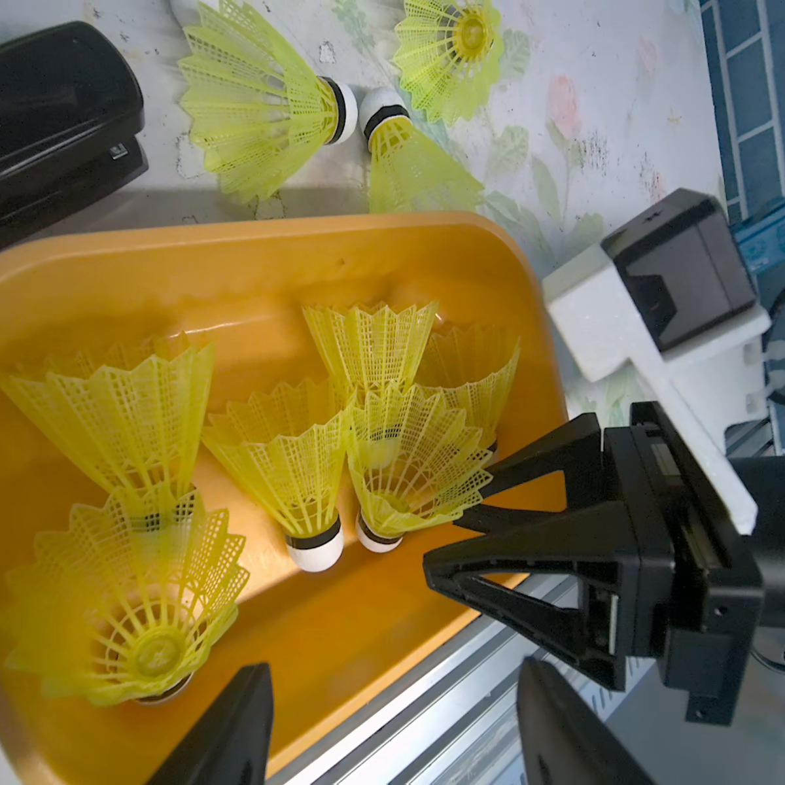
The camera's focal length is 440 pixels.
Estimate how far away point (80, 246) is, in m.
0.119
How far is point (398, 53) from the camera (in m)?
0.258
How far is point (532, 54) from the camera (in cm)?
33.5
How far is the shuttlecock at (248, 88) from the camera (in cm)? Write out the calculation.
Real size ≈ 5.7 cm
Edges: (190, 132), (296, 52)
Size in the image = √((296 - 190)² + (132 - 52)²) = 133 px
Depth = focal length · real size / size in the image = 440 · 5.7 / 133 = 18.9 cm
